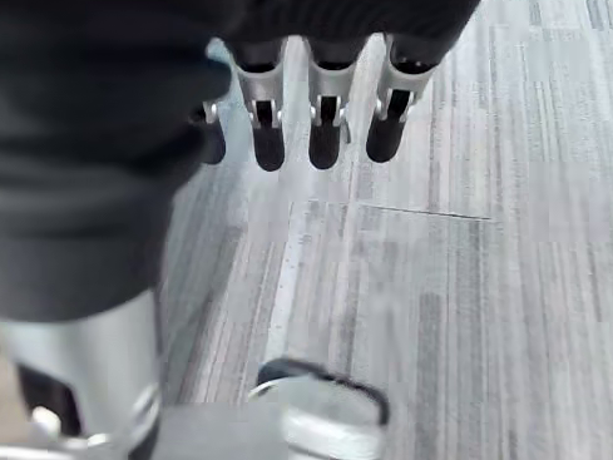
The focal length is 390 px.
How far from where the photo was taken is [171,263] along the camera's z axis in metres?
0.637

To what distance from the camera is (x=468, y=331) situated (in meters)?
0.543

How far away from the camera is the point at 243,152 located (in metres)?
0.706

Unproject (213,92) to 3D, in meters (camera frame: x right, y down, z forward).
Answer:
(-0.016, -0.024, 0.071)

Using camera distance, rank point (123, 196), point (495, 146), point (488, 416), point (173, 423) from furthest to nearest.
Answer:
point (495, 146) → point (488, 416) → point (173, 423) → point (123, 196)

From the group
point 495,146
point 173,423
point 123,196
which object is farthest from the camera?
point 495,146

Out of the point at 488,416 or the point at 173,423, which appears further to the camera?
the point at 488,416

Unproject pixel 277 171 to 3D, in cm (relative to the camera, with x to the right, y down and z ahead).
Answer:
(-4.9, -10.1, 68.3)

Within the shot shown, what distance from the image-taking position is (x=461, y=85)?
69.2cm

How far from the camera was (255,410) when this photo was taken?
25.3cm

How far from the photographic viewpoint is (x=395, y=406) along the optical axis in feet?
1.710

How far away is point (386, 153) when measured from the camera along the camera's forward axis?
17.7 centimetres

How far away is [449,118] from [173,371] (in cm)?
60.0

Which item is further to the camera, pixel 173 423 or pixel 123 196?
pixel 173 423

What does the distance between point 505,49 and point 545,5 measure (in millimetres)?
130

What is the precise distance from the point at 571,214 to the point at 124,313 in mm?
667

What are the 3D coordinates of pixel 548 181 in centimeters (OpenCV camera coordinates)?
(37.7, -7.6, 60.5)

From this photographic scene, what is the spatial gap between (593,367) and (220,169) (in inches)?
24.92

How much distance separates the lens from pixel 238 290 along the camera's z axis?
0.609m

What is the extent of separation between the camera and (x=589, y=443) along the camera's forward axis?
1.541ft

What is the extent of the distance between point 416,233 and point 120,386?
57.0cm

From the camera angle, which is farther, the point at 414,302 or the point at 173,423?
the point at 414,302

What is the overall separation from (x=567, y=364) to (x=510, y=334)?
0.076m
